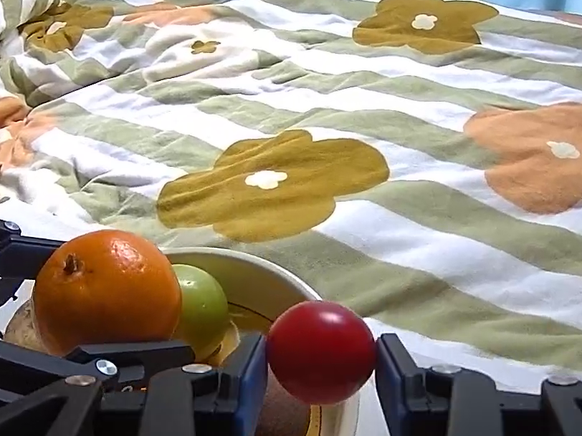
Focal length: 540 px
To switch this shot from landscape to portrait, suppose you rotate it a quarter turn to the right, clockwise. Would the small red round fruit at (322, 352) then sit above or below the green apple?
(a) below
(b) above
a
If the camera's view of one object were obstructed by the other after lining them up, which would be doing the obstructing, the small red round fruit at (322, 352) or the green apple?
(a) the small red round fruit
(b) the green apple
a
Looking from the camera, on which side of the green apple would you find the small red round fruit at (322, 352), left or right?
(a) right
(b) left
a
If the lens is focused on the small red round fruit at (322, 352), should I tell the photographer to turn the focus nearer or farther to sharpen the green apple?
(a) farther
(b) nearer
a
